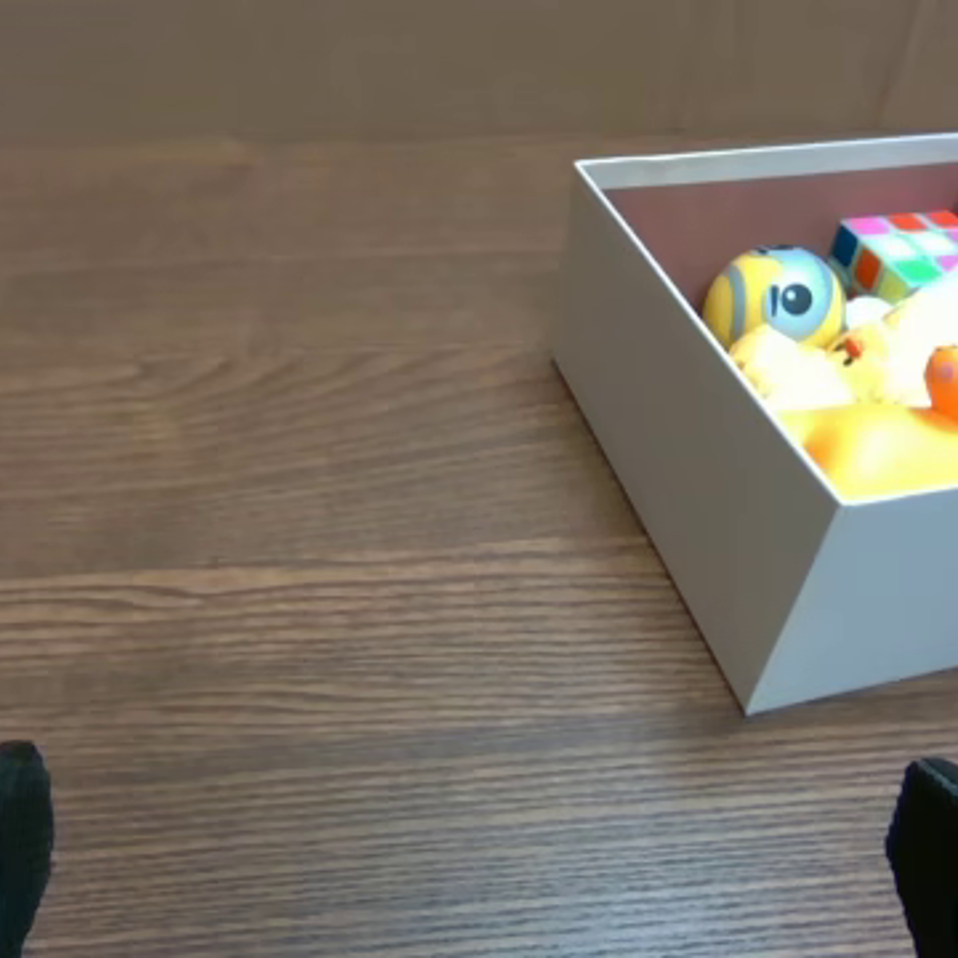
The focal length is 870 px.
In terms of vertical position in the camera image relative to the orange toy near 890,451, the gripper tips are further down.
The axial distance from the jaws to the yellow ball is 274 mm.
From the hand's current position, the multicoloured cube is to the right.
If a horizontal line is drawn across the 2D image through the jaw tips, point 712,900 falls below it.
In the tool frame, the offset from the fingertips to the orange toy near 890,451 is 124 mm right, 34 mm down and 167 mm forward.
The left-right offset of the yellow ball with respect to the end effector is 120 mm right.
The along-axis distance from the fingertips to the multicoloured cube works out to 290 mm.
